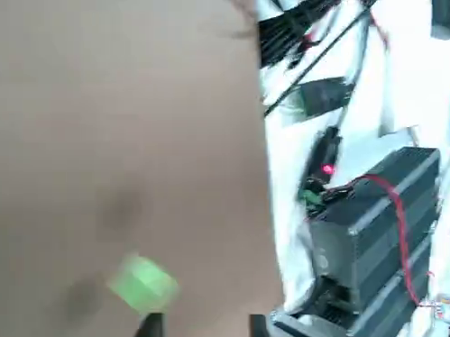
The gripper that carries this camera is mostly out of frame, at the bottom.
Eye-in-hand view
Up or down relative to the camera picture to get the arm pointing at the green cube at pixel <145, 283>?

up

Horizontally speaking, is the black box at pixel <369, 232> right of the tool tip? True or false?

True.

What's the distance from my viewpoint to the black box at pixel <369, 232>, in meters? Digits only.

0.361

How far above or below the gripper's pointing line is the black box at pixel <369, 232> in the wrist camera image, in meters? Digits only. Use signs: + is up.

0.010

